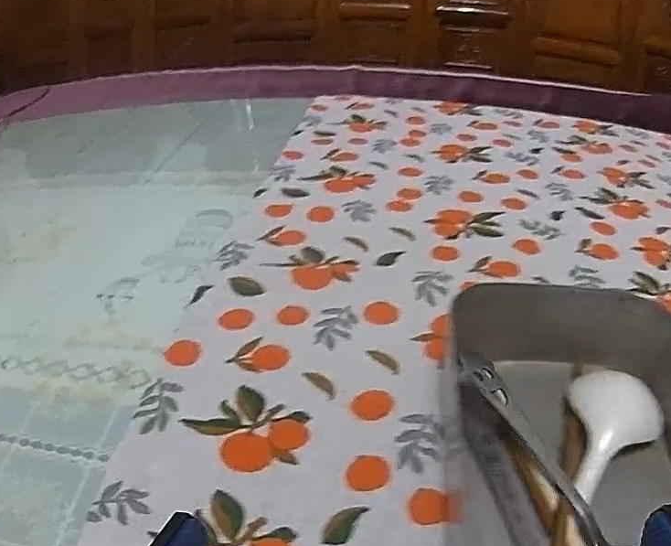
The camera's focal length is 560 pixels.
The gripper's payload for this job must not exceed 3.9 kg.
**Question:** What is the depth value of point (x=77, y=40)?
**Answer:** Looks like 1.375 meters.

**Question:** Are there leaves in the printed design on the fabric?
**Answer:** Yes, there are.

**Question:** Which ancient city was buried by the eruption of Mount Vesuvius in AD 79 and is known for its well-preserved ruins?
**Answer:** Pompeii

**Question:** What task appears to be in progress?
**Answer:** The gripper appears to be handling or sorting utensils at a table.

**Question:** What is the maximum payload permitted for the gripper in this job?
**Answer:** The maximum permitted payload is 3.9 kg.

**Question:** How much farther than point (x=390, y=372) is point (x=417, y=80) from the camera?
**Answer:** It's 0.829 meters farther away.

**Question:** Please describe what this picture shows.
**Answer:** The picture shows a table partly covered by a white cloth printed with oranges and leaves, with a grey container holding a white spoon and other utensils at the right.

